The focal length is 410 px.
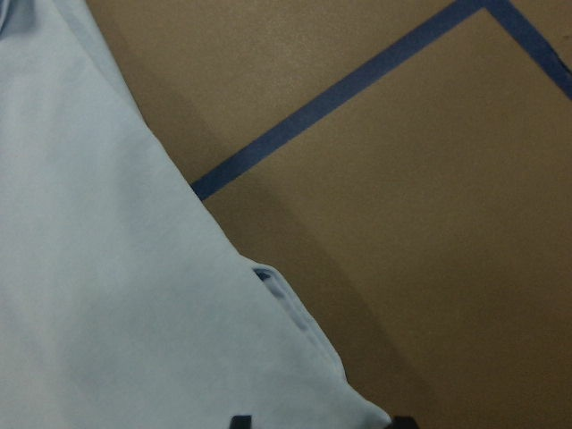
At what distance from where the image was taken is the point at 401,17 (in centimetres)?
19.2

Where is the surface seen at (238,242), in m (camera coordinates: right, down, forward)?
(-0.022, 0.013, 0.184)

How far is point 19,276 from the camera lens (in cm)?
19.4

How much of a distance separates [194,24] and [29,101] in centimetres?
9.2

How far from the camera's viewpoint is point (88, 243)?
0.19 m

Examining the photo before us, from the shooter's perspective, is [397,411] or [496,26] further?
[496,26]

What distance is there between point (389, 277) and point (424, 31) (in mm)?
113

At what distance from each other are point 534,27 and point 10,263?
0.26 m

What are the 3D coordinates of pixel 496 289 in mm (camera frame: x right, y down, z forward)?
(83, 30, 164)

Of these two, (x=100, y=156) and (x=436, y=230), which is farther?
(x=100, y=156)

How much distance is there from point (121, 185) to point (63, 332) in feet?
0.23

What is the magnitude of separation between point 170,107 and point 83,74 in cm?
4.6

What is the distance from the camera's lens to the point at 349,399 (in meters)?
0.16

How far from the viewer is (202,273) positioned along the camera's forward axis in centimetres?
17.6

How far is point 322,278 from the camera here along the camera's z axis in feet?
0.58

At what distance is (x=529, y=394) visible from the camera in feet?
0.51

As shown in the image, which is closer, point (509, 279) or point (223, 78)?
point (509, 279)

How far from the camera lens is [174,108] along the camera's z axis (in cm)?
20.1

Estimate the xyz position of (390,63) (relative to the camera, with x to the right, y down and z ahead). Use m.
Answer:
(0.047, -0.069, 0.189)

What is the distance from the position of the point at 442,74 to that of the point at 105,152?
0.16 m

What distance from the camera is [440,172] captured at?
0.18 m
